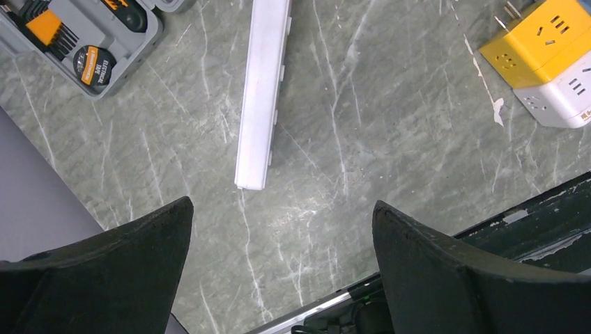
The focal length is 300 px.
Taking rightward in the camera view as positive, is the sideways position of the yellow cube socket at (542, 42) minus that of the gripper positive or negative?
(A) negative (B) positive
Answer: B
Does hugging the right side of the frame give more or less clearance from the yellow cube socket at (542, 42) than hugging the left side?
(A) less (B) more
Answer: A
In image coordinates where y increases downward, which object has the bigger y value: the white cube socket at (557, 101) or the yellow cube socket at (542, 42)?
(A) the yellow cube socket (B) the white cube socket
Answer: B
